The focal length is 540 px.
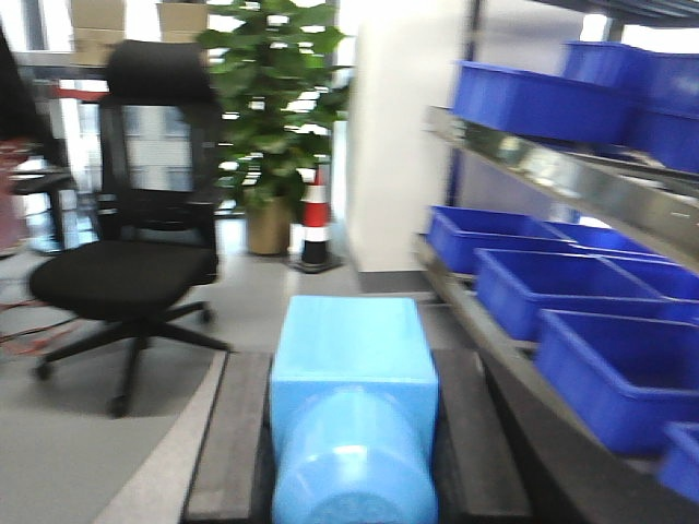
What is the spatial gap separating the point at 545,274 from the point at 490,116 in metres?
0.61

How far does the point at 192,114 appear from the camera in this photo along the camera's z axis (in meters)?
2.03

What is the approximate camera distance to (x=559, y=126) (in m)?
1.54

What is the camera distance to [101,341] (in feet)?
6.61

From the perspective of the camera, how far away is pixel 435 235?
229.6 centimetres

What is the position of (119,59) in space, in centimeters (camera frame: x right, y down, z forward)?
(-83.1, -68.4, 197.8)

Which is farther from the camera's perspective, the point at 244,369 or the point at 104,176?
the point at 104,176

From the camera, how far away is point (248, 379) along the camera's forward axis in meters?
0.10

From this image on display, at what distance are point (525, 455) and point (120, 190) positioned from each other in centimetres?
218.7

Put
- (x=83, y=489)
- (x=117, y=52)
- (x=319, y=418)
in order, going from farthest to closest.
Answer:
1. (x=117, y=52)
2. (x=83, y=489)
3. (x=319, y=418)

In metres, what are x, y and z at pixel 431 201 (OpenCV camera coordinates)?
(0.389, -0.215, 2.533)

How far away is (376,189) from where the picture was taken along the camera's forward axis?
2.49m

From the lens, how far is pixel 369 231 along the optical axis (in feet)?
8.41

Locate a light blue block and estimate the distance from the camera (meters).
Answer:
(353, 379), 0.095 meters

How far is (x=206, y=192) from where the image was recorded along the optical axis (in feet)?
6.63

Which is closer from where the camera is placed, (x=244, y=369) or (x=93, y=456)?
(x=244, y=369)

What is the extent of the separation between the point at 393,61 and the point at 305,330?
2.34 meters

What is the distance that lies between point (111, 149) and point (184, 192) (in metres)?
0.30
